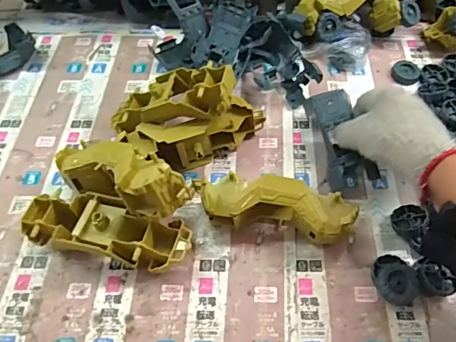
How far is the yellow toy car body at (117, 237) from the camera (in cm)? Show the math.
Edge pixels: (26, 209), (190, 250)
True size ≈ 17.5 cm
Apparent size = sqrt((190 - 26)^2 + (250 - 209)^2) = 169 px
Focal length ≈ 430 px
Depth = focal length * true size / apparent size = 430 * 17.5 / 169 = 44.5 cm
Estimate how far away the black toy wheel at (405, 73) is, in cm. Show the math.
Edge pixels: (390, 72), (420, 72)
True size ≈ 4.3 cm
Apparent size = 420 - 390 = 30 px
Depth = focal length * true size / apparent size = 430 * 4.3 / 30 = 61.6 cm
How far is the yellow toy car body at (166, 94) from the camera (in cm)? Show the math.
Edge pixels: (118, 108), (235, 87)
True size ≈ 13.7 cm
Apparent size = sqrt((235 - 118)^2 + (108 - 87)^2) = 119 px
Depth = focal length * true size / apparent size = 430 * 13.7 / 119 = 49.5 cm
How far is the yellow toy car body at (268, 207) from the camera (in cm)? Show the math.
Edge pixels: (193, 186), (357, 218)
True size ≈ 17.7 cm
Apparent size = sqrt((357 - 193)^2 + (218 - 186)^2) = 167 px
Depth = focal length * true size / apparent size = 430 * 17.7 / 167 = 45.6 cm
